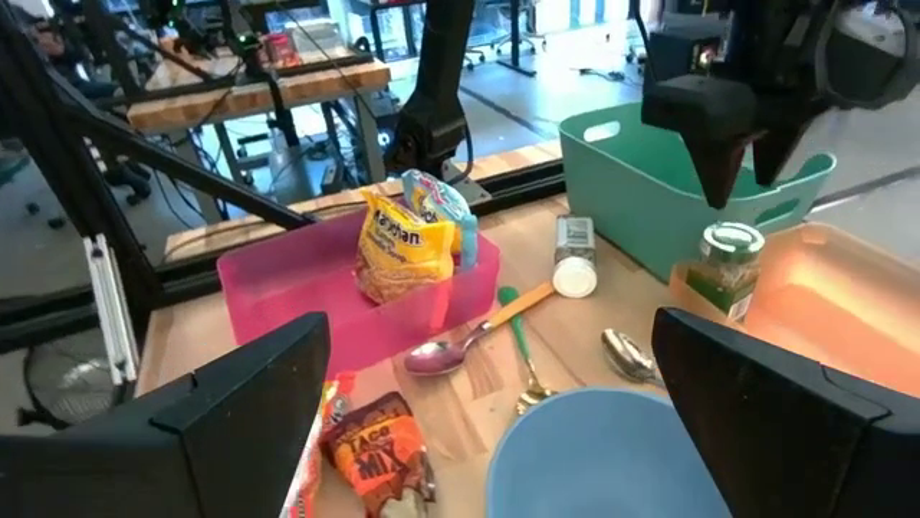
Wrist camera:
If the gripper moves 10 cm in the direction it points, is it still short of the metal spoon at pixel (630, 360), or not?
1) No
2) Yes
2)
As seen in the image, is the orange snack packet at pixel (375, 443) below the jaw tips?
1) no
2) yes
2)
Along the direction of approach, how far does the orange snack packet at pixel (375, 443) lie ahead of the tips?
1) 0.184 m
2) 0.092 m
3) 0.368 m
1)
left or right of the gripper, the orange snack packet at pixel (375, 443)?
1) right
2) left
2)
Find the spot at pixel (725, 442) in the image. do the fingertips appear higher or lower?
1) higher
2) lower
1)
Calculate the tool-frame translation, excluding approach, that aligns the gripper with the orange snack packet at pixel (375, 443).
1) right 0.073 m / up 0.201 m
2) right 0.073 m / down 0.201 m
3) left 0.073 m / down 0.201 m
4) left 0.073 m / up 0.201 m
3)
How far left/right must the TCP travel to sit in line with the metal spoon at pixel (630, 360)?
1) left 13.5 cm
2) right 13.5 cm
2)
